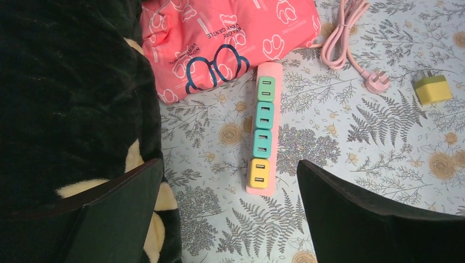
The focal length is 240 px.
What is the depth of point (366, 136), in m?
0.41
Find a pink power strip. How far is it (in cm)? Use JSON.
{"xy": [270, 68], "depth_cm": 41.2}
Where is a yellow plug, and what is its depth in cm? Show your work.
Position in the image: (431, 86)
Endpoints: (427, 75), (436, 101)
Size in the image = √((436 − 427)² + (101 − 75)²) = 28 px
Real size ≈ 4.9 cm
Depth = focal length × real size ÷ size in the image = 240 × 4.9 ÷ 28 = 42.0 cm
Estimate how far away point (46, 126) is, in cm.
22.3
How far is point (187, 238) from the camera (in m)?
0.37
